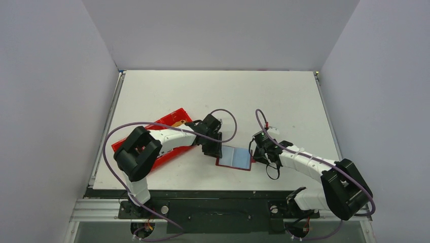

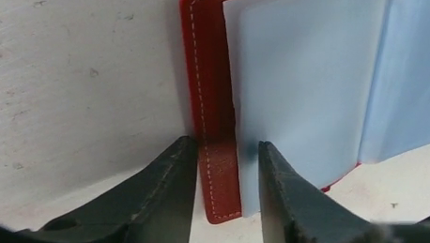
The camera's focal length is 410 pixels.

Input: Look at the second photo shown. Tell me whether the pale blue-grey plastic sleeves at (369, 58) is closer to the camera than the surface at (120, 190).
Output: No.
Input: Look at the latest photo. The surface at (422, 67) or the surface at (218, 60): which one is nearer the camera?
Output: The surface at (218, 60).
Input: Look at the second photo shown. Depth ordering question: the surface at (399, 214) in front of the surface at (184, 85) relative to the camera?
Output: No.
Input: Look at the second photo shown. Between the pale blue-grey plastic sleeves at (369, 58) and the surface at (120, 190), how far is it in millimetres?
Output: 107 mm.
